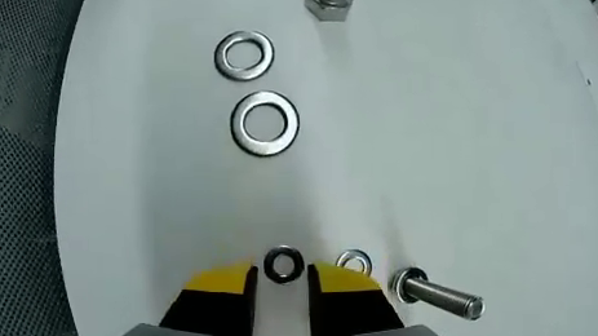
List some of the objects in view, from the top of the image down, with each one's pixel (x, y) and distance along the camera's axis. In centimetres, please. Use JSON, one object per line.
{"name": "silver metal washer", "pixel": [261, 40], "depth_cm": 15.8}
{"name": "silver metal washer", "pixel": [289, 113], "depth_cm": 14.3}
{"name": "silver metal washer", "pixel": [345, 257], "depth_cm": 12.3}
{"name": "silver metal bolt", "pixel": [411, 284], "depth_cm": 10.6}

